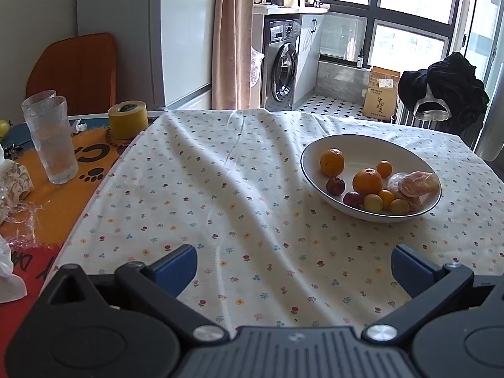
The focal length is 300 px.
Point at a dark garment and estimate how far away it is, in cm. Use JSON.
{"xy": [452, 81], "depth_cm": 116.4}
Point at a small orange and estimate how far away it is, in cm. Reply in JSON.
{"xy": [333, 161], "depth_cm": 42.3}
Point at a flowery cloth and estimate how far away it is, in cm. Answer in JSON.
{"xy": [218, 181], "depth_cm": 40.0}
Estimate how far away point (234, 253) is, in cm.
31.1
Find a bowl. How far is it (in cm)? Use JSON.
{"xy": [363, 153], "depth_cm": 48.4}
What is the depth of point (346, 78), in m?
2.862
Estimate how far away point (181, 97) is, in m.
1.088
